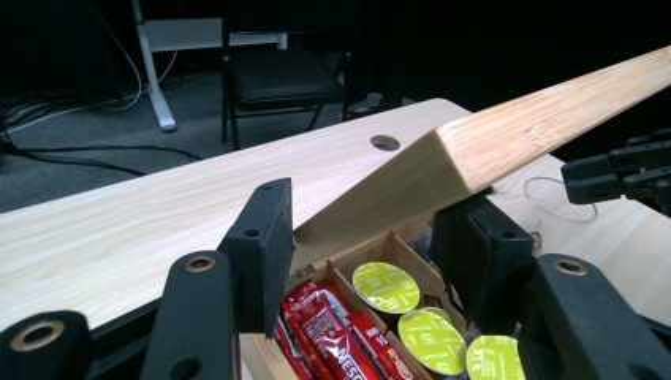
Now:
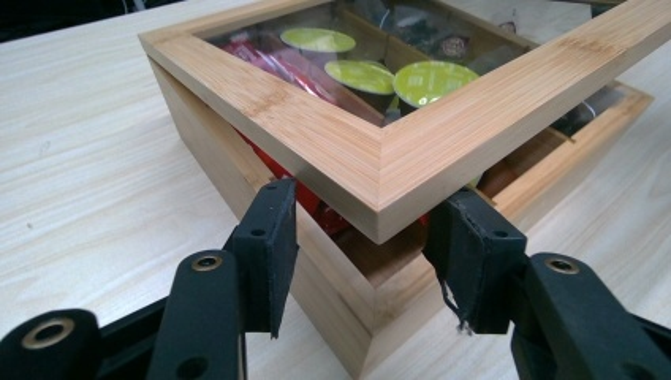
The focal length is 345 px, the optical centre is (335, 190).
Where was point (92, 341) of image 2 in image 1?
on the gripper
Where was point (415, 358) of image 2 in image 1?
out of view
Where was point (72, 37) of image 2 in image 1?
[123, 195]
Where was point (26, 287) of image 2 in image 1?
out of view
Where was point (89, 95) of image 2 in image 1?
[142, 280]
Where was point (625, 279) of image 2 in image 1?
out of view
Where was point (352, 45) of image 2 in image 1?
[416, 293]
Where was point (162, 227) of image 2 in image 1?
out of view
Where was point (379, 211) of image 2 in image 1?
out of view
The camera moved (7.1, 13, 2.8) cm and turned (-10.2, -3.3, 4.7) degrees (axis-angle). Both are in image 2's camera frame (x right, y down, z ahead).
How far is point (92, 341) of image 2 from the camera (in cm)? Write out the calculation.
Match in image 1: it moves with the camera, so can't triangulate
Estimated depth ~ 5.4 cm
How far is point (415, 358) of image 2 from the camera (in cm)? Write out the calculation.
Match in image 1: out of view, so can't triangulate
Estimated depth ~ 17.8 cm
